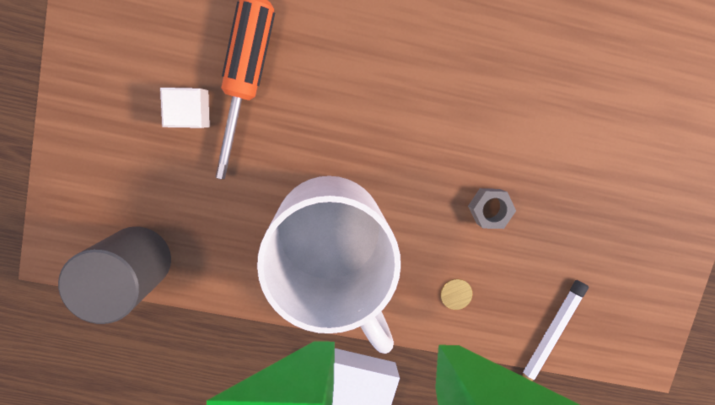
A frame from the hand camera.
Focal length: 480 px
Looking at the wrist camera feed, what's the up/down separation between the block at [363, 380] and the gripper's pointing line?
4.2 in down

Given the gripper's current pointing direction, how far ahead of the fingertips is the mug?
6.9 in

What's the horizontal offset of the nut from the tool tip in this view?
3.5 in to the right

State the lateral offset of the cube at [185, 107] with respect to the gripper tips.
4.6 in to the left

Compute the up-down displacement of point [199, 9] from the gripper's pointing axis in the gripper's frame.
5.5 in up

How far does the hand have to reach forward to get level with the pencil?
7.1 in

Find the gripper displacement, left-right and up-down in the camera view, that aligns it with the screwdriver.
3.1 in to the left, 4.1 in up

